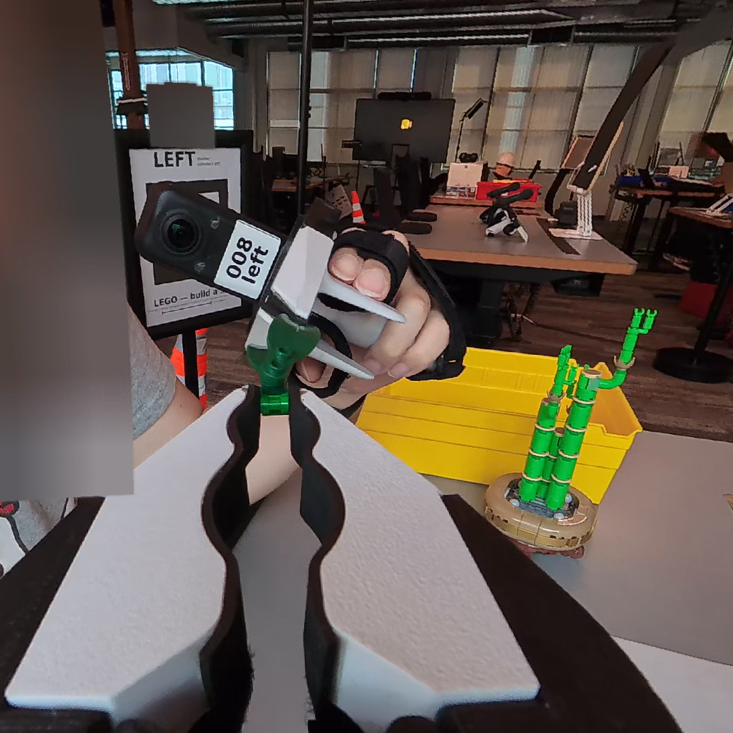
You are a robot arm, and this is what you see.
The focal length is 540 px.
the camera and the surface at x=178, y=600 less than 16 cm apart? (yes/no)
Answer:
yes
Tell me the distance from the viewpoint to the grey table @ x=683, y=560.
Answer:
55.8 cm
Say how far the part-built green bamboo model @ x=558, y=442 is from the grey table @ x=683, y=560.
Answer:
18.4 cm
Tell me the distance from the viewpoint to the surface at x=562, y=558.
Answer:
53.8 cm
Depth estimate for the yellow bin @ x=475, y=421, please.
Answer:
61.7 cm
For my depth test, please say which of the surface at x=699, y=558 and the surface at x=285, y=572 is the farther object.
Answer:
the surface at x=699, y=558
